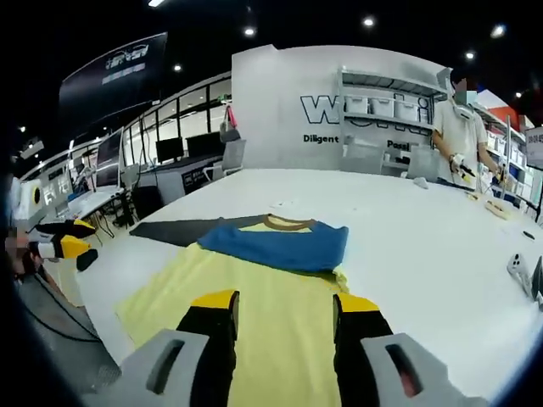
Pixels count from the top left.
Looking through the camera, the spot at pixel <160, 312> is about 19.9 cm away.
The distance between the lens and the spot at pixel <157, 218> is 52.6 cm.
The z-distance from the camera to the spot at pixel <343, 75> is 165.0 cm.
The spot at pixel <198, 254> appears at a camera distance of 33.9 cm.
The distance between the camera and the spot at pixel <243, 227> comes out to 44.3 cm.
The spot at pixel <330, 87> is at a depth of 210.3 cm.
